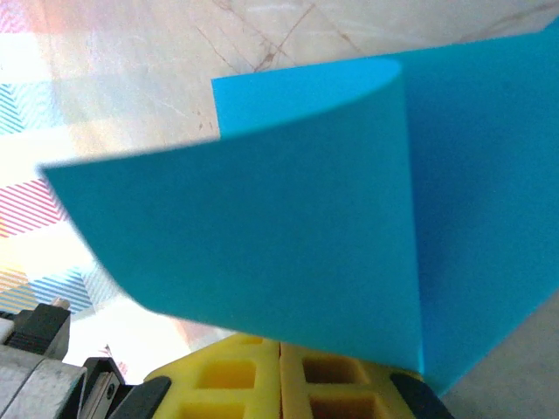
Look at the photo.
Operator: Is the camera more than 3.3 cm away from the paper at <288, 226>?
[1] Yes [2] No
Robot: [1]
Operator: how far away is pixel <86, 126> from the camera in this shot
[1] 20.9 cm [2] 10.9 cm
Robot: [1]
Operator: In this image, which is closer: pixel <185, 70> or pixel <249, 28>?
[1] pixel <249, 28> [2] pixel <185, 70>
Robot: [1]
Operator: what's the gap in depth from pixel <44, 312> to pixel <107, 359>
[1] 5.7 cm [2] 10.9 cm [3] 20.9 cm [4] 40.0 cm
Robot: [1]
